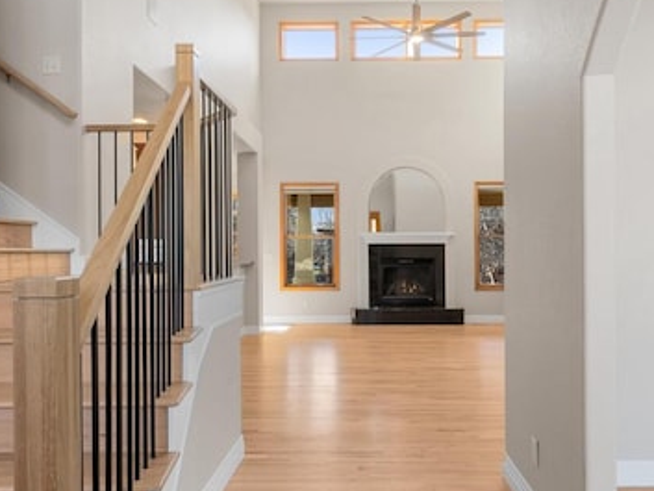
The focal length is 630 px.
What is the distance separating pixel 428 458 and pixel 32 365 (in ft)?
8.77

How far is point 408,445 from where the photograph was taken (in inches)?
149

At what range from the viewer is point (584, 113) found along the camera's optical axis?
82.8 inches

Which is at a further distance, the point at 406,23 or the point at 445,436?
the point at 406,23

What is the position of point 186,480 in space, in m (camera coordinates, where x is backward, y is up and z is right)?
(-2.45, -0.90, -0.54)

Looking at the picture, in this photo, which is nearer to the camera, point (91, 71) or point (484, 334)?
point (91, 71)

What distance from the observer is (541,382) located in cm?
264

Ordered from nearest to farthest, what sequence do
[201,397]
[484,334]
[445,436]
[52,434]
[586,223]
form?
[52,434], [586,223], [201,397], [445,436], [484,334]

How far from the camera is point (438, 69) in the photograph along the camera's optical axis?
1008 centimetres

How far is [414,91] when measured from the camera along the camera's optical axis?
1012cm

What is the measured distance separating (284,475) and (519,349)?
4.61 ft

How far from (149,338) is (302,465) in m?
1.54

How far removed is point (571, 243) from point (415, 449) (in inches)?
75.9

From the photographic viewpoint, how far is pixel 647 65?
3126mm

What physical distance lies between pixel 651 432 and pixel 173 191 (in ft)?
8.57

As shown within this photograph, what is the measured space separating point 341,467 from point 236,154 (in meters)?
6.28

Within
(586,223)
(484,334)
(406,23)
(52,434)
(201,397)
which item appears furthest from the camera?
(406,23)

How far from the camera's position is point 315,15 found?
10.3 m

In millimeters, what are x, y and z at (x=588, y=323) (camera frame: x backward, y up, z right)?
(-2097, -265, 890)

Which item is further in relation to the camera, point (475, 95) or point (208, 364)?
point (475, 95)

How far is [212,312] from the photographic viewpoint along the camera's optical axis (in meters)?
3.05

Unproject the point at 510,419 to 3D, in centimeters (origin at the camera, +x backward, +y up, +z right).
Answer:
(-320, -90, 95)

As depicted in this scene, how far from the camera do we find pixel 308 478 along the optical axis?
10.8 feet
